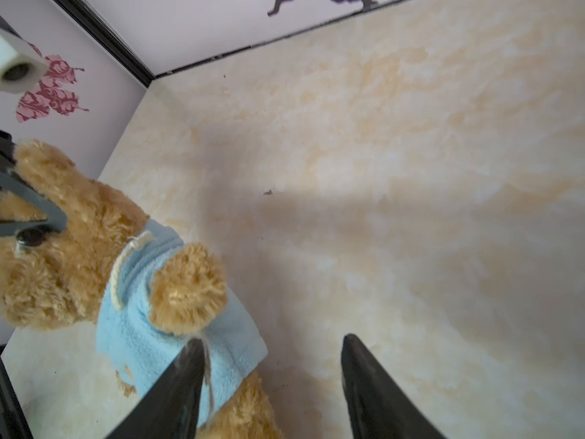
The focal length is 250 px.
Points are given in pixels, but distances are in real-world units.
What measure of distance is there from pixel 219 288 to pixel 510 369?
7.78 inches

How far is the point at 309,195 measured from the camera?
29.5 cm

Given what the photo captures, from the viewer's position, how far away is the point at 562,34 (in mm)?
243

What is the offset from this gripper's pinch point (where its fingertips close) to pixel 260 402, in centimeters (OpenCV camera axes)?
(-1.5, 7.8, 8.8)

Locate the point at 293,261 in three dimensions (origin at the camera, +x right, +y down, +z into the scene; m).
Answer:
(-0.001, 0.042, 0.274)

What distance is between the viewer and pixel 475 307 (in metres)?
0.20

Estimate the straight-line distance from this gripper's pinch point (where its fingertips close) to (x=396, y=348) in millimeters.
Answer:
154

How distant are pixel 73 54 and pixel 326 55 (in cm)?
64.1

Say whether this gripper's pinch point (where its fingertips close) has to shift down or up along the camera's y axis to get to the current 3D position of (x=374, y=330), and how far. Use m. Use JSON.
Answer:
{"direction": "down", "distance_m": 0.042}

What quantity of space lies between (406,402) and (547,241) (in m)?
0.20

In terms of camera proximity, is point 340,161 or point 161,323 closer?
point 161,323

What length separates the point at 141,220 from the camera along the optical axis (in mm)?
194

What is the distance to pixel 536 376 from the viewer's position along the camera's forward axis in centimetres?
17.6

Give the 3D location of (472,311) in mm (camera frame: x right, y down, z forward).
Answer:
(132, 63, 199)

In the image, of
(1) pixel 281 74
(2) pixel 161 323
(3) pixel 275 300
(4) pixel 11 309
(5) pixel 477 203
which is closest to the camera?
(2) pixel 161 323

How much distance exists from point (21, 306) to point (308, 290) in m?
0.23

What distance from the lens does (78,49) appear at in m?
0.56

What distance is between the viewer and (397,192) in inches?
9.99

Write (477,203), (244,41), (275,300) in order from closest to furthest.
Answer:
(477,203), (275,300), (244,41)

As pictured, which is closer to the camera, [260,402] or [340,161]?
[260,402]

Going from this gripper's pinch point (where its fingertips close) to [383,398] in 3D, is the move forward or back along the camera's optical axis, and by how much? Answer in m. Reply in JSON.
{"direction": "back", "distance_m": 0.029}

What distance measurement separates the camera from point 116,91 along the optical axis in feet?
2.10

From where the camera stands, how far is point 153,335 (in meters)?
0.14

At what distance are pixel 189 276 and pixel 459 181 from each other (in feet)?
0.78

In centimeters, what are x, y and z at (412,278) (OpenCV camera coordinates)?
(10.1, 4.6, 22.2)

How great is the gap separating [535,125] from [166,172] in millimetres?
503
